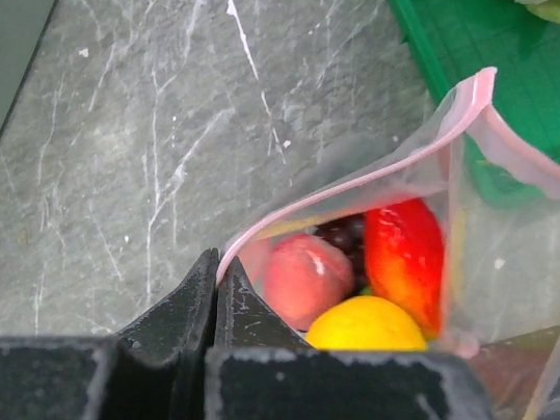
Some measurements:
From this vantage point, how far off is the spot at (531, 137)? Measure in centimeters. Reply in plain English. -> The spot at (531, 137) sits 46.3 centimeters from the camera.
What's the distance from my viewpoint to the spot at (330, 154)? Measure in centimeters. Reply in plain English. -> In this image, the depth of the spot at (330, 154) is roughly 47.8 centimeters.
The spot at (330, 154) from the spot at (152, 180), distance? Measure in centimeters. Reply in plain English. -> The spot at (152, 180) lies at a distance from the spot at (330, 154) of about 19.7 centimeters.
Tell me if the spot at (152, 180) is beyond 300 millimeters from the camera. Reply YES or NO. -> YES
